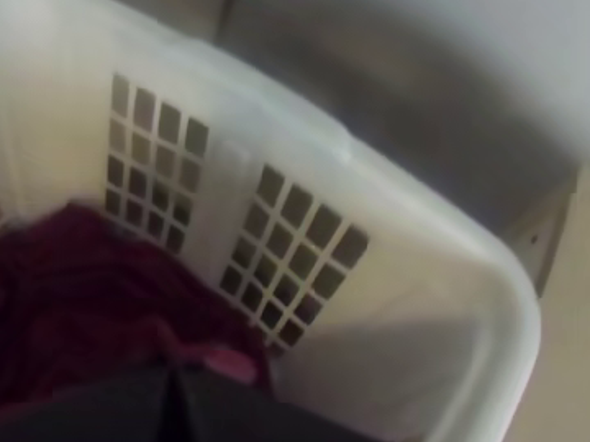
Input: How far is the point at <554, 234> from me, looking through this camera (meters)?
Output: 0.375 m
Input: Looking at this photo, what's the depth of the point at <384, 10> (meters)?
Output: 0.561 m
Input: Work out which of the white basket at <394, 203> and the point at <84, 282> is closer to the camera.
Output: The white basket at <394, 203>
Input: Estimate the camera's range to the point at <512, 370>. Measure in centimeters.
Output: 27.4 cm
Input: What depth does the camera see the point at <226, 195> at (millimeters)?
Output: 387 mm
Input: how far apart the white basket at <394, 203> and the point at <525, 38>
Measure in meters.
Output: 0.284 m
